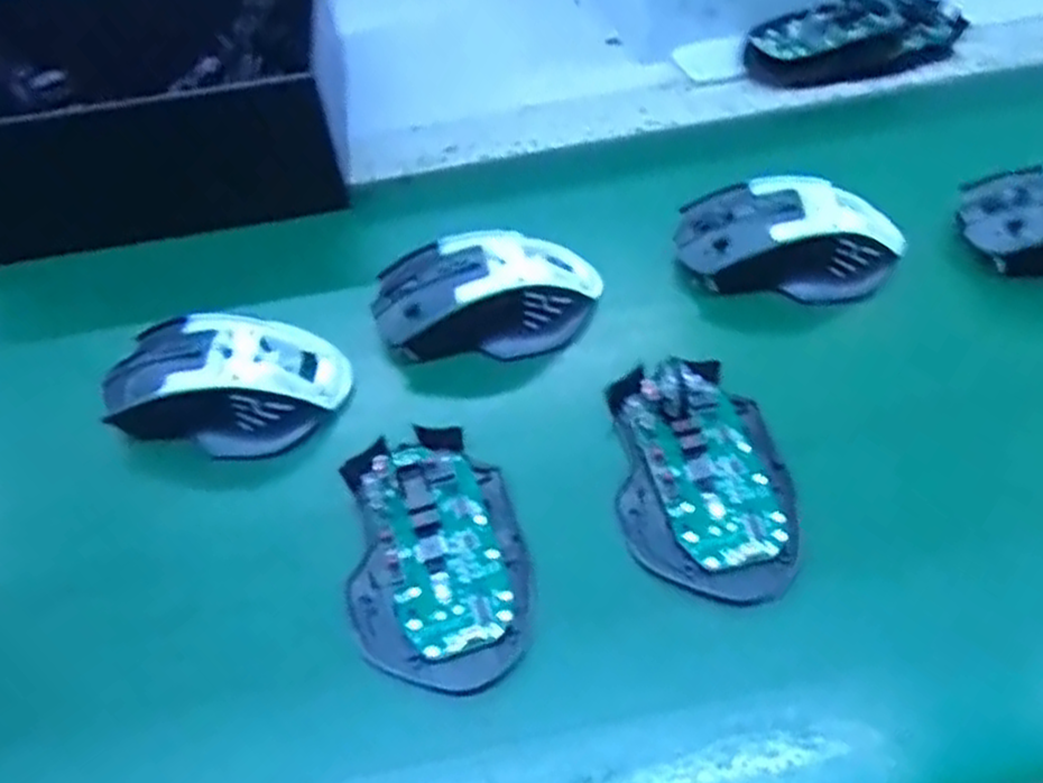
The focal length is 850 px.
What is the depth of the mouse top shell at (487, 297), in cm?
42.9
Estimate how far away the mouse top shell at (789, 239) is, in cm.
44.0
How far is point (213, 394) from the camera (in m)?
0.39
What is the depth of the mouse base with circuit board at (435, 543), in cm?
35.1
